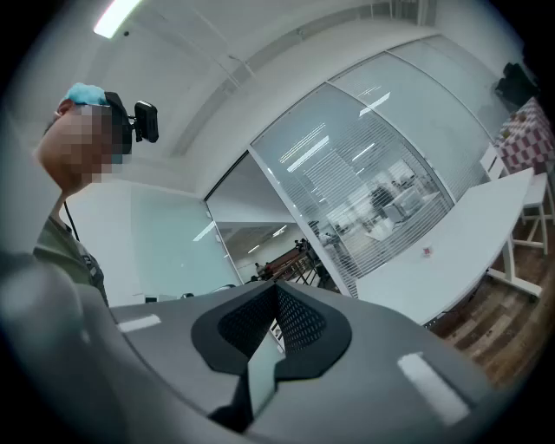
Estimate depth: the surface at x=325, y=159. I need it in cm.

98.5

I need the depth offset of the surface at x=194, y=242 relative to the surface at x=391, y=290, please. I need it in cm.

70.5

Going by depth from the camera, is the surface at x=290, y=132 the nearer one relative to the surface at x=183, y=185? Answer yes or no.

yes

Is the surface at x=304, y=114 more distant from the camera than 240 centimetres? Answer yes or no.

no

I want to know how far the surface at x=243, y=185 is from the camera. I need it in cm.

158.8

